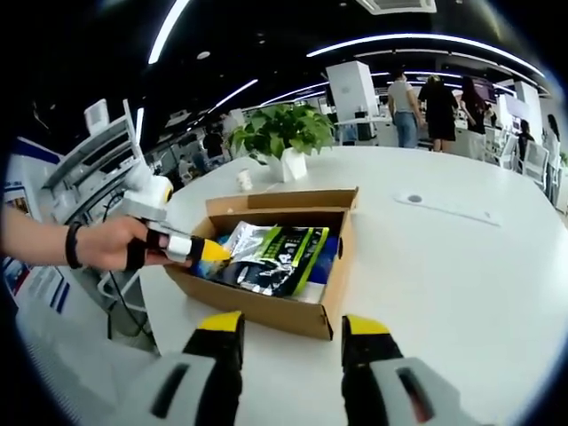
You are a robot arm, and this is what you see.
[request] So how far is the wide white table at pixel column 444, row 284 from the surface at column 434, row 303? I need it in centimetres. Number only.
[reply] 4.0
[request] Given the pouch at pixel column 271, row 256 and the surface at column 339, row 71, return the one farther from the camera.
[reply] surface at column 339, row 71
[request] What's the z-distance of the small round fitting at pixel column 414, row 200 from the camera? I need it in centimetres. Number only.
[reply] 39.0
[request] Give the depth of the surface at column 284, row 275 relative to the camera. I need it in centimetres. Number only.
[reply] 21.5
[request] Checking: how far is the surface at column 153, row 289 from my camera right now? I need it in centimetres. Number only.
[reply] 35.4
